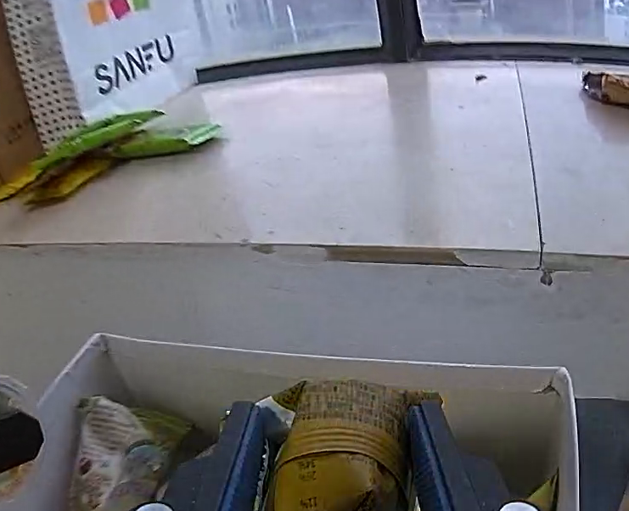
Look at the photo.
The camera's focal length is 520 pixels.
the depth at the olive packet @ <342, 485>?
1. 3.7 inches
2. 2.0 inches
3. 6.9 inches
Answer: 1
the depth at the spot at pixel <418, 24>?
1. 30.4 inches
2. 17.1 inches
Answer: 1
the depth at the spot at pixel <193, 99>?
1. 16.3 inches
2. 31.5 inches
3. 61.1 inches
4. 8.4 inches
Answer: 2
the depth at the spot at pixel <185, 410>?
1. 26.9 inches
2. 12.8 inches
Answer: 2
